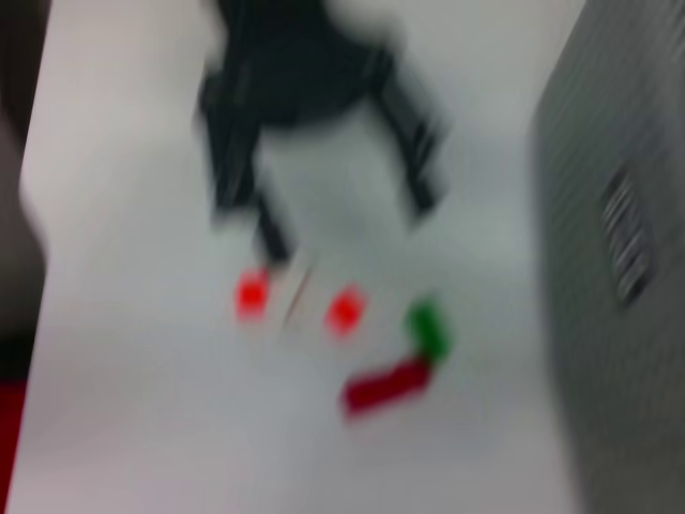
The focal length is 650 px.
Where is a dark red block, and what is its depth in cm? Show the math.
Position in the image: (369, 391)
Edge pixels: (343, 400), (430, 371)
Apparent size = sqrt((430 - 343)**2 + (400 - 371)**2) = 92 px
Physical size ~ 5.4 cm
Depth = focal length * physical size / apparent size = 650 * 5.4 / 92 = 38.2 cm
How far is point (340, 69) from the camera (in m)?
0.295
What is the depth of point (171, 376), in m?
0.361
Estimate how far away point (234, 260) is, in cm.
39.7
